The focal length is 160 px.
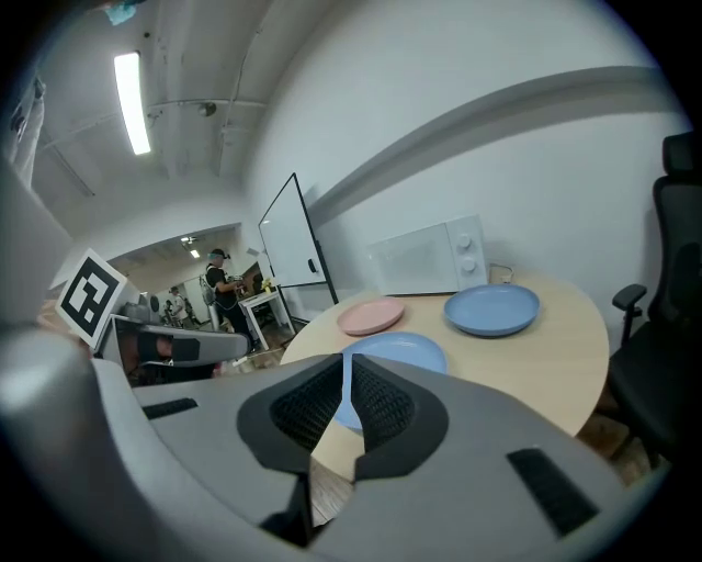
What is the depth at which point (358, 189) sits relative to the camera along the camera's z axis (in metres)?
1.152

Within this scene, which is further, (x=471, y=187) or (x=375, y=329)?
(x=471, y=187)

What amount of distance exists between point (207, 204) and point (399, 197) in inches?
126.93

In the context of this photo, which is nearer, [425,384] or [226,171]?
[425,384]

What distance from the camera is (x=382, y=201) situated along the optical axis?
1.049m

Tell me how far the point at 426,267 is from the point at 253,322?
2.454 metres

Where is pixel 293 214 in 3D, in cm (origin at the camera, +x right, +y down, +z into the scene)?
(-46.9, -52.5, 131.2)

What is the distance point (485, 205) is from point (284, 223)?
1535mm

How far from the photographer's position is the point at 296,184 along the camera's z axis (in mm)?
1150

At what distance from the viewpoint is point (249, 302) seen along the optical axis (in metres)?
2.261

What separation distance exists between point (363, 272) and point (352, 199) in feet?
1.979

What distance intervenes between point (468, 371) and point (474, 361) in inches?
1.04

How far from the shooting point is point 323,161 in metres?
1.074

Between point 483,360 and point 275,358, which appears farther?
point 275,358

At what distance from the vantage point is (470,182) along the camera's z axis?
25.67 inches

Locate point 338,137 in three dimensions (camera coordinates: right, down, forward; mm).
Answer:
(-70, -920, 906)

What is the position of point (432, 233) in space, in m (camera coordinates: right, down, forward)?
(0.278, -0.144, 0.507)

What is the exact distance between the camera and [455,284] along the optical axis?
0.501 m

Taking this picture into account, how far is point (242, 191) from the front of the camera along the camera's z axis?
2.698 meters

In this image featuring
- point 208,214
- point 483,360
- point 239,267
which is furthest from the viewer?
point 239,267

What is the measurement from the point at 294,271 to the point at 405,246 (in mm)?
1276

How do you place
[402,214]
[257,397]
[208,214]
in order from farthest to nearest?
[208,214] > [402,214] > [257,397]

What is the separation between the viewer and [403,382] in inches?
2.70
